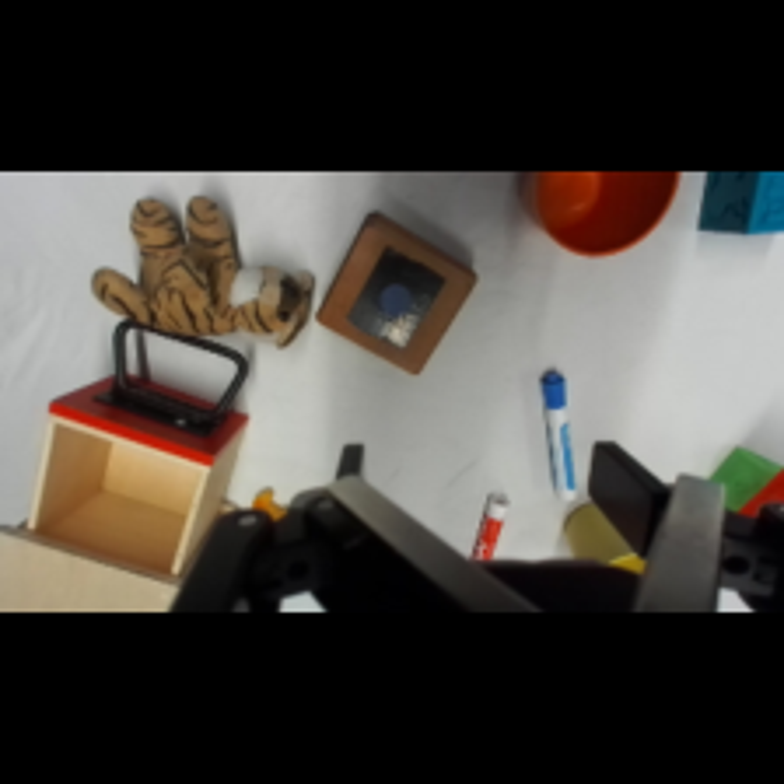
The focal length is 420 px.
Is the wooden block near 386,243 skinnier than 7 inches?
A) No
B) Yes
B)

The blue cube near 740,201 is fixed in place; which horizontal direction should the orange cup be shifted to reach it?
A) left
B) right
B)

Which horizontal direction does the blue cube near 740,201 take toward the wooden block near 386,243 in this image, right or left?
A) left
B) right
A)

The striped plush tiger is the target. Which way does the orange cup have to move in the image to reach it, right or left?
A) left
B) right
A)

